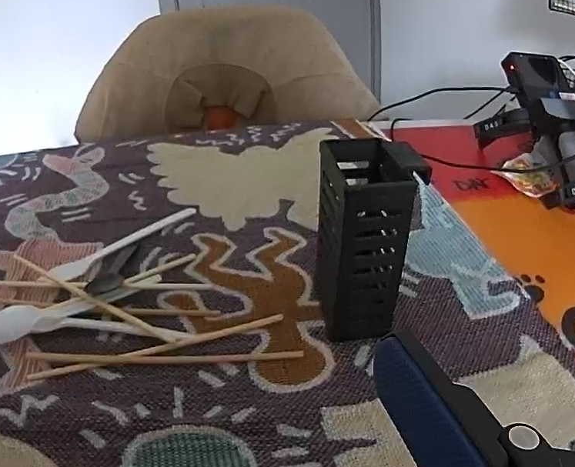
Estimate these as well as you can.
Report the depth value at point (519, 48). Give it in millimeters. 963
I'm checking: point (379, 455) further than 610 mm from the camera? no
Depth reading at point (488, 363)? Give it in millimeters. 307
